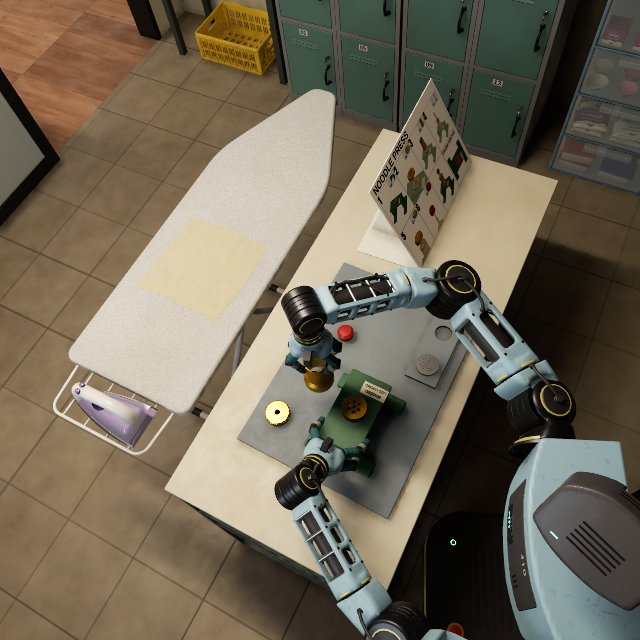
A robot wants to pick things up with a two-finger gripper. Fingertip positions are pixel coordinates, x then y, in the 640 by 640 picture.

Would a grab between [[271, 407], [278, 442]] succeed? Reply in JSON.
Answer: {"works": false, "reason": "finger_hits_object"}

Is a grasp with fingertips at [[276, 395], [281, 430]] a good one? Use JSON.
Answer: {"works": true}

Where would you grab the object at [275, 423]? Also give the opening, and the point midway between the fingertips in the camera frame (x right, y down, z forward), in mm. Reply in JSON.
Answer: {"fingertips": [[261, 420], [293, 406]], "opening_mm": 85, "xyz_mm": [-102, 227, 1443]}

